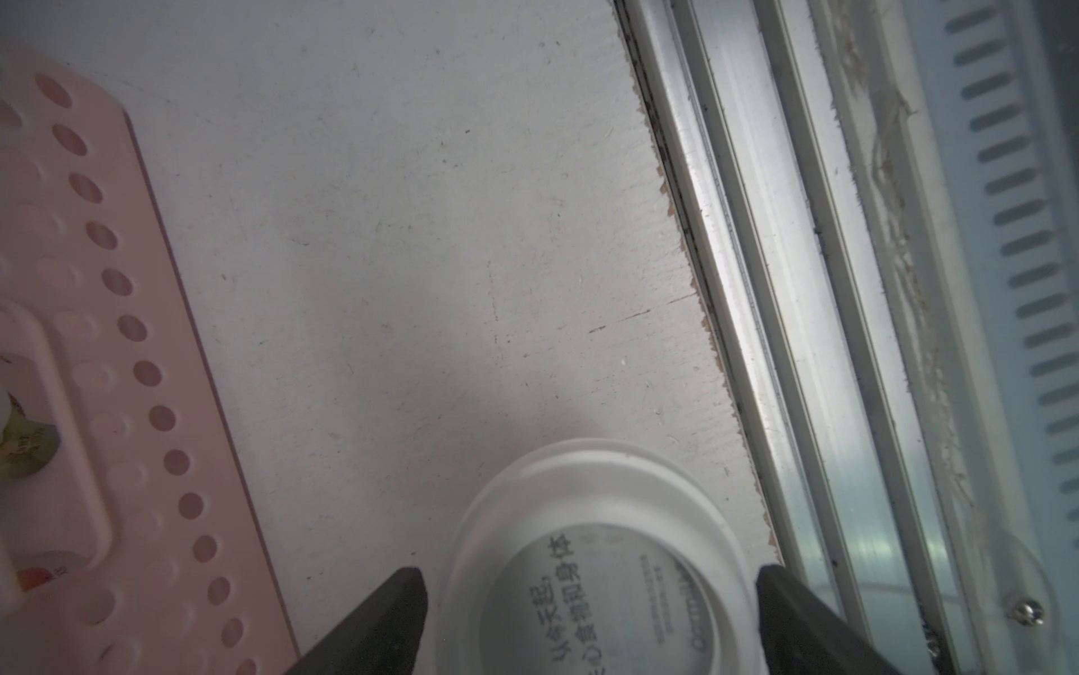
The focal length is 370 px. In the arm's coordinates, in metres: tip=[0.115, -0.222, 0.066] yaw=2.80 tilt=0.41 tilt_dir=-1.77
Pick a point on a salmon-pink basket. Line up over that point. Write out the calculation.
Salmon-pink basket: at (132, 518)
Spot straight below the gripper: (572, 574)
Error right in the image ≈ -0.128 m
Error up in the image ≈ 0.008 m
Image right, in the arm's axes = (cos(yaw), sin(yaw)) = (cos(2.80), sin(2.80)) = (-0.942, 0.335)
Image up, in the arm's axes = (-sin(yaw), cos(yaw)) = (-0.335, -0.942)
Move = error right * image right + error up * image up = -0.128 * (-0.942, 0.335) + 0.008 * (-0.335, -0.942) = (0.118, -0.050) m
Target = tip + move = (0.115, -0.222) + (0.118, -0.050) = (0.233, -0.272) m
Length of the move = sqrt(0.118^2 + (-0.050)^2) = 0.128 m
Lined up before the move (within 0.02 m)? 0.128 >= 0.02, so no
